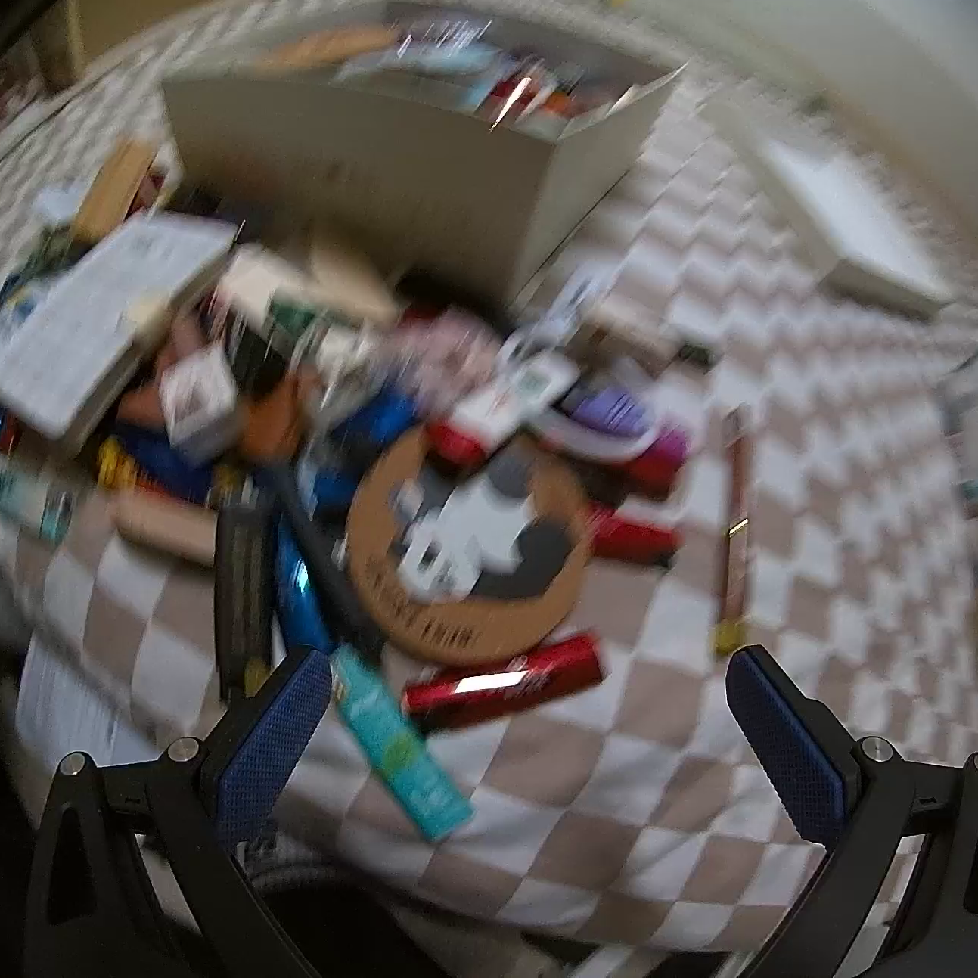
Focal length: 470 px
Given the location of the white checked notebook at (176,252), the move that brings the round cork panda coaster at (466,569) there in camera terms is 180 millimetres left, 172 millimetres up and 2 millimetres forward.
Given the location of the beige box at (441,190), the move that brings the round cork panda coaster at (466,569) there in camera terms is 16 millimetres left, 168 millimetres up and 3 millimetres back.
